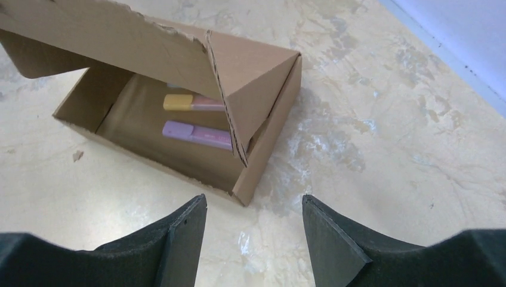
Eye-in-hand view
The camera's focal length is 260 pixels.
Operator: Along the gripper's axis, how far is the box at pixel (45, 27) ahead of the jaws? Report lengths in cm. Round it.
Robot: 11
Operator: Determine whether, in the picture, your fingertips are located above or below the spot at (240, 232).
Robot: Above
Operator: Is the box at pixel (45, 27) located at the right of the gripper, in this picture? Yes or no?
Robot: No
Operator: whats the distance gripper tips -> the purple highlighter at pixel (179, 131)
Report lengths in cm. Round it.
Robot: 22
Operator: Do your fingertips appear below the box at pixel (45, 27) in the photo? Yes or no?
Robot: Yes
